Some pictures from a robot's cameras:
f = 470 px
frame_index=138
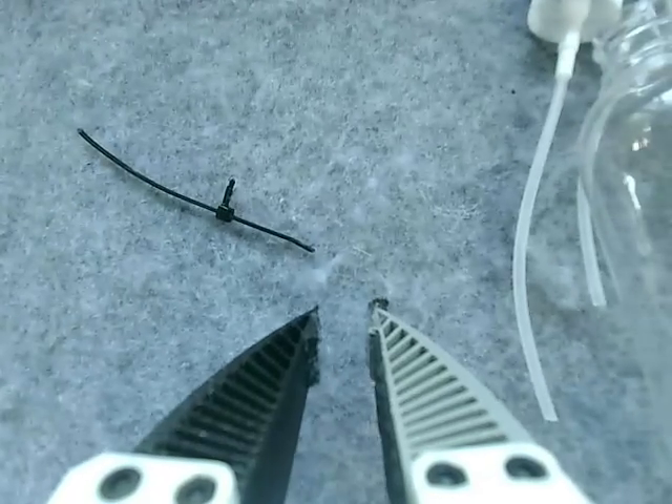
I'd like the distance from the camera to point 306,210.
6.1 inches or so.
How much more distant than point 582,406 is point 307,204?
The gap is 1.2 inches.
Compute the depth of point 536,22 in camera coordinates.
Somewhere near 5.6 inches.
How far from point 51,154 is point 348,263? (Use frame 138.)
Estimated: 5.2 inches.
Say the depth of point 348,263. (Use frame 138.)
Approximately 5.8 inches.
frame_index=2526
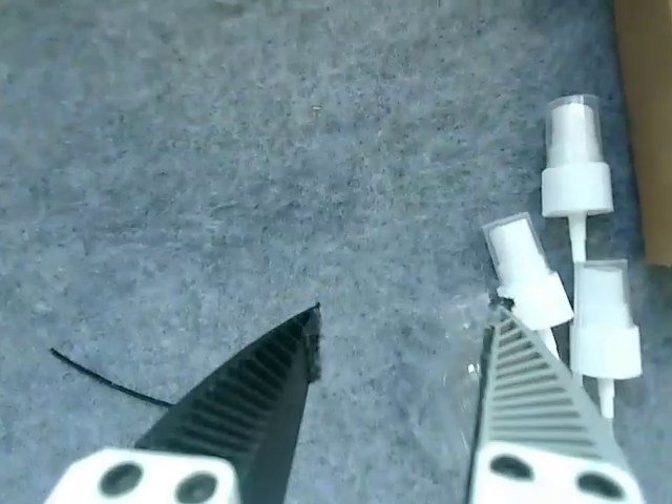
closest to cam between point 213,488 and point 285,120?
Point 213,488, by the look of it.
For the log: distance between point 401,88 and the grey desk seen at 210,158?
I get 3.3 inches.
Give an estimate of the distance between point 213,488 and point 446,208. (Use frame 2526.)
~5.6 inches
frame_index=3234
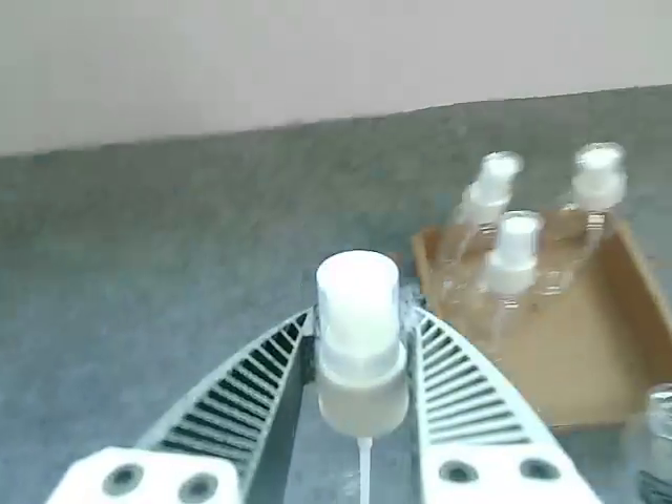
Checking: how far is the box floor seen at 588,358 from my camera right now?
That's 13.2 inches.
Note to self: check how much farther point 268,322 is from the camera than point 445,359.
That's about 10.5 inches.
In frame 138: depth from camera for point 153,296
It's 6.6 inches away.
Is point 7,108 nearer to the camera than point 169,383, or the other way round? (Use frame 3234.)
Point 169,383 is nearer.
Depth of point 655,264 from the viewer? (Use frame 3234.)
Roughly 14.6 inches from the viewpoint.
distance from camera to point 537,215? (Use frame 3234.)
About 15.8 inches.
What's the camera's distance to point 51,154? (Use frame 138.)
7.5 inches.
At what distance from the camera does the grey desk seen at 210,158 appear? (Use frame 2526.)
Maybe 8.0 inches.
